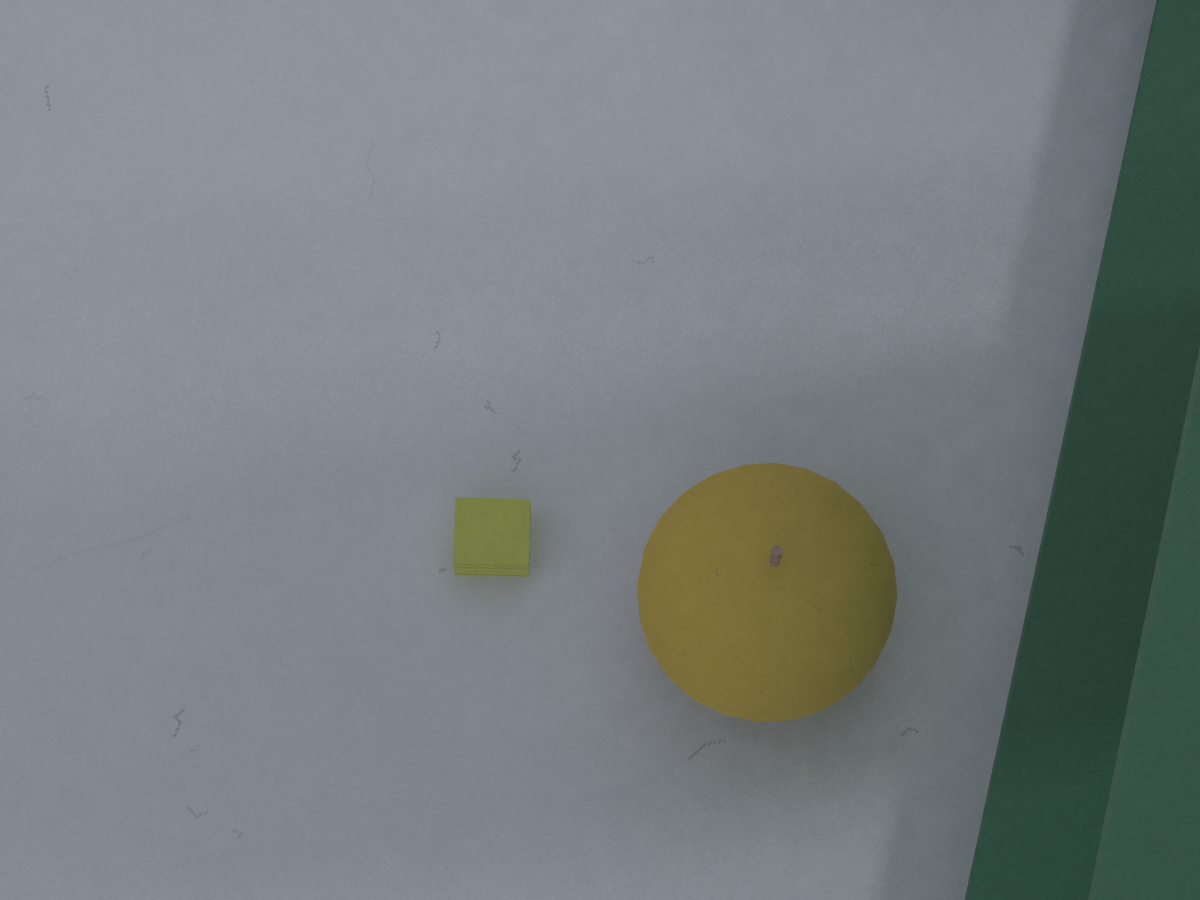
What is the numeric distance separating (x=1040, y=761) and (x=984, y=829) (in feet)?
0.071

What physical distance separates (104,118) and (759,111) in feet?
0.557

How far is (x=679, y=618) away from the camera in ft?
2.356

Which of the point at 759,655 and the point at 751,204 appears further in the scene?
the point at 751,204

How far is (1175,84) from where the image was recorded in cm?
80.1

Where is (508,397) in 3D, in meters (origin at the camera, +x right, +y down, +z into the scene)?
(-0.023, -0.013, 0.783)

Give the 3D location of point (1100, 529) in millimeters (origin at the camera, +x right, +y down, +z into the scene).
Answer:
(123, 20, 766)

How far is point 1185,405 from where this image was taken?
77.6cm

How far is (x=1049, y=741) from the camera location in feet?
2.461

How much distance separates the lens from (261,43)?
810 millimetres

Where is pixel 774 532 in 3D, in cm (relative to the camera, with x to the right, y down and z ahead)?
(4.0, 1.9, 71.5)

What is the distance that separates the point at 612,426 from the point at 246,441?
0.092m

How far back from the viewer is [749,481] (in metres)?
0.726

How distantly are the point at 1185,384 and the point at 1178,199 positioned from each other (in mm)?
50

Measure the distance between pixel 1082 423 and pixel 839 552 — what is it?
9.2cm

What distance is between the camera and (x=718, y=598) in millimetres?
713

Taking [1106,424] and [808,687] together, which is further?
[1106,424]

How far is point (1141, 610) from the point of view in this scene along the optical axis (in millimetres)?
760

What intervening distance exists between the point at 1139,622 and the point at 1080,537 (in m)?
0.025

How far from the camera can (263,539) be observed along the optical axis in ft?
2.530
